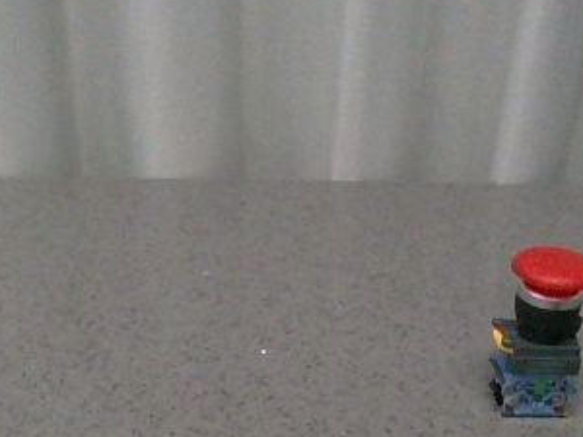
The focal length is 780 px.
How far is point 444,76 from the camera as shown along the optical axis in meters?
0.681

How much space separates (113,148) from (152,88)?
2.96 inches

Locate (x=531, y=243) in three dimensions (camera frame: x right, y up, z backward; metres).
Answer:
(0.175, -0.019, -0.574)

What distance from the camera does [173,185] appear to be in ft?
2.242

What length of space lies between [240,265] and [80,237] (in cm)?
12.7

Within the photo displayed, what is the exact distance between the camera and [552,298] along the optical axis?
34.7cm

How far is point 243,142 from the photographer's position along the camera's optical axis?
70.3 centimetres

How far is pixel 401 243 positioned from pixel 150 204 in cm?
20.7

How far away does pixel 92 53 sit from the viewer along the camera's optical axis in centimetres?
67.7

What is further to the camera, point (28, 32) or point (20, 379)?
point (28, 32)

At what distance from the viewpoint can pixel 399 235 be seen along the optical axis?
0.585 m

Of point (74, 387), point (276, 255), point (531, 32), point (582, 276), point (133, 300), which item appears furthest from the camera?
point (531, 32)

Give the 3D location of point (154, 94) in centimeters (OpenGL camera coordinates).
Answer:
(-11.4, 10.1, -66.0)

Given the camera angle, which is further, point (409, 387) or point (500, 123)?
point (500, 123)

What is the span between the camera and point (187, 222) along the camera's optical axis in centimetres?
60.3

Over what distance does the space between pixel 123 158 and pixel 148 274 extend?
8.59 inches

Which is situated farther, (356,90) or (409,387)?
(356,90)

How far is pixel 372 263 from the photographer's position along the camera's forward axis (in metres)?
0.534

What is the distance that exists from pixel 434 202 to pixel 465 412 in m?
0.301

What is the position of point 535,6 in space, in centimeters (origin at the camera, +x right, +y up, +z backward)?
(19.2, 16.5, -64.4)

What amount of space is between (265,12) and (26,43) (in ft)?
0.656

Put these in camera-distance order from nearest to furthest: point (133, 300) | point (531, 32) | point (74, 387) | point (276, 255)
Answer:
point (74, 387) → point (133, 300) → point (276, 255) → point (531, 32)

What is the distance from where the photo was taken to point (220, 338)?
435mm
